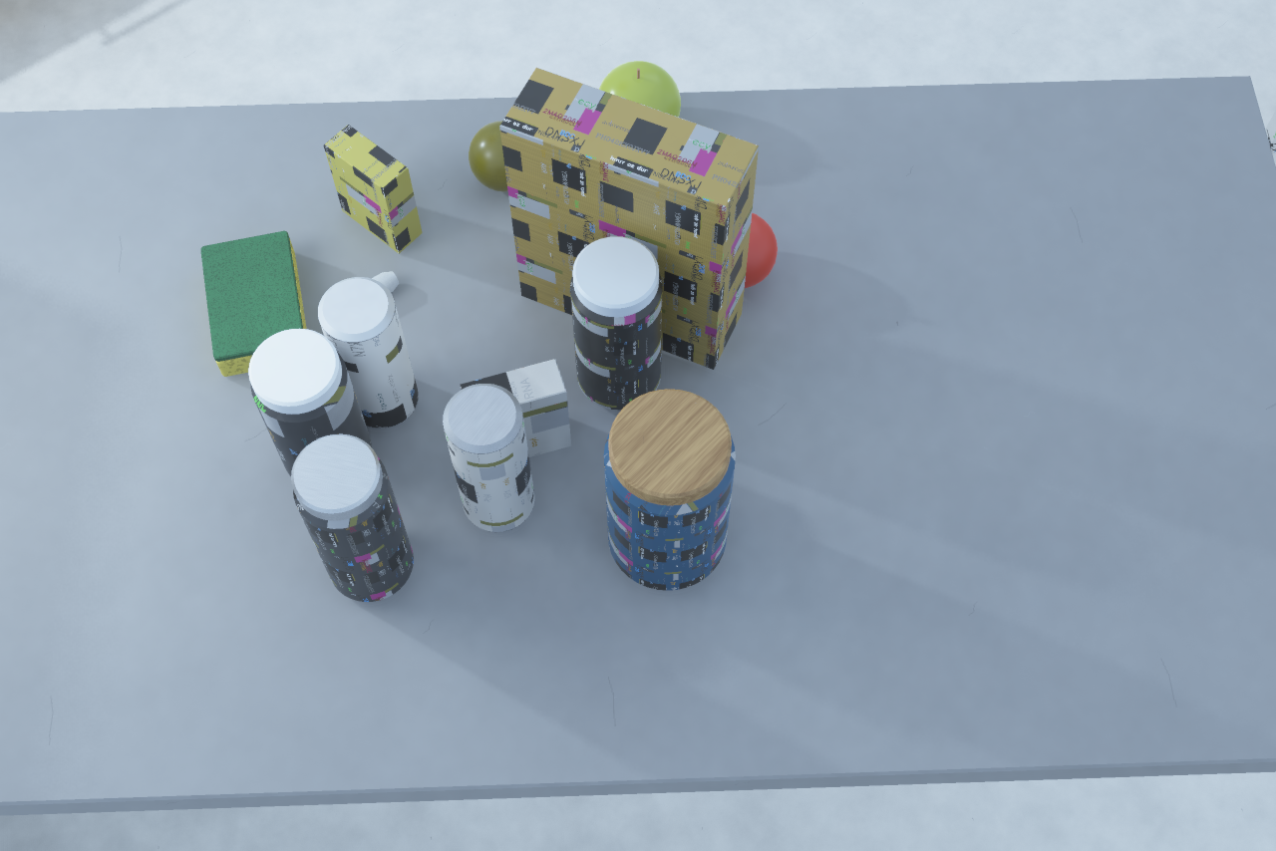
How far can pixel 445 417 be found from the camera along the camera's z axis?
3.378ft

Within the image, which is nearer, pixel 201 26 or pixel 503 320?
pixel 503 320

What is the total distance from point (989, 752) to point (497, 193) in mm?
587

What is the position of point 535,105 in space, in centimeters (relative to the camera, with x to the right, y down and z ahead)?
(-6.9, -21.7, 105.2)

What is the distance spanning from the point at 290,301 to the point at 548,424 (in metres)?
0.233

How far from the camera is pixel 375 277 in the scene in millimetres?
1220

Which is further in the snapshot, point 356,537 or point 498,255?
point 498,255

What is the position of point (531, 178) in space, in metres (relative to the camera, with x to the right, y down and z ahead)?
(-0.074, -0.172, 1.082)

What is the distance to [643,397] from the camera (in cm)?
101.1

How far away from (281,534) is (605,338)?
280 mm

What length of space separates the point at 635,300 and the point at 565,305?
0.547ft

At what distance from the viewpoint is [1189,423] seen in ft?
3.852

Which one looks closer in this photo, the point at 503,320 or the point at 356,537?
the point at 356,537

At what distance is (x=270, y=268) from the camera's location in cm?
120.8

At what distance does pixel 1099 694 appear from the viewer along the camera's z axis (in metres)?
1.075

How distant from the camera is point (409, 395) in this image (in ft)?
3.789

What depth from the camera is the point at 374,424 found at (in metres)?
1.164
